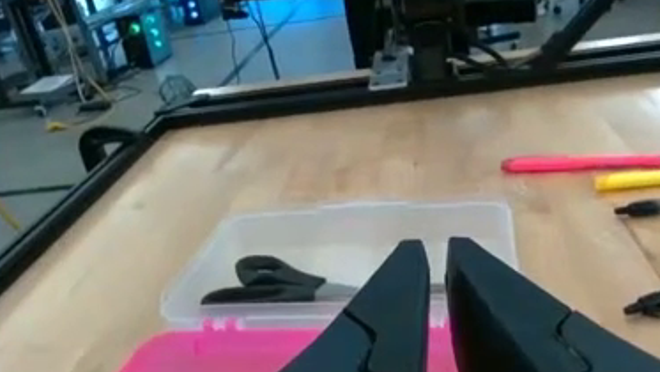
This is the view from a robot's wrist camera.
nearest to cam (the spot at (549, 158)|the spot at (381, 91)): spot at (549, 158)
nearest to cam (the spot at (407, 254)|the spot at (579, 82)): spot at (407, 254)
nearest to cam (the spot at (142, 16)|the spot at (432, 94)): spot at (432, 94)
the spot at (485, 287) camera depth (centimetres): 8
